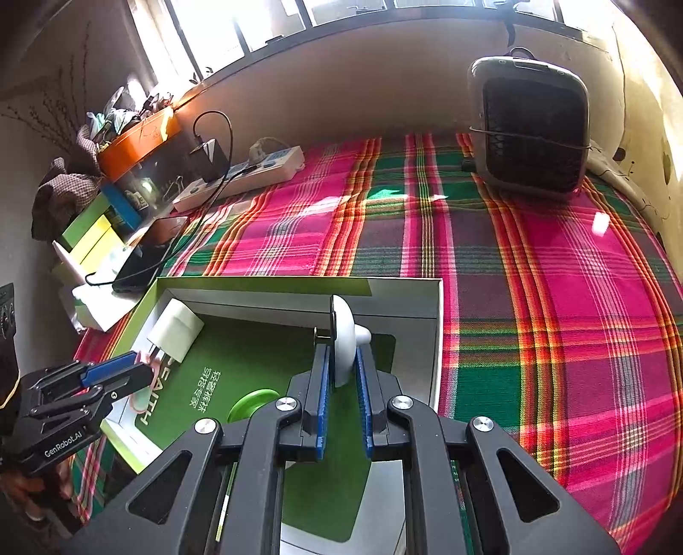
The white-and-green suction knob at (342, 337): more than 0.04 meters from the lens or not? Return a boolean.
True
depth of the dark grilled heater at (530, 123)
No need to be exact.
Maybe 0.14 meters.
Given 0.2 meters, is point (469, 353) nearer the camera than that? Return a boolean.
True
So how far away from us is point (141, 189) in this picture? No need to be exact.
0.44 meters or so.
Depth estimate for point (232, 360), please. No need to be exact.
Somewhere near 0.17 meters.
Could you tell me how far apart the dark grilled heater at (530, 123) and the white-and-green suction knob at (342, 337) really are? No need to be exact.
My estimate is 0.22 meters.
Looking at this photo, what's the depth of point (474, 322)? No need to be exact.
Maybe 0.14 meters.
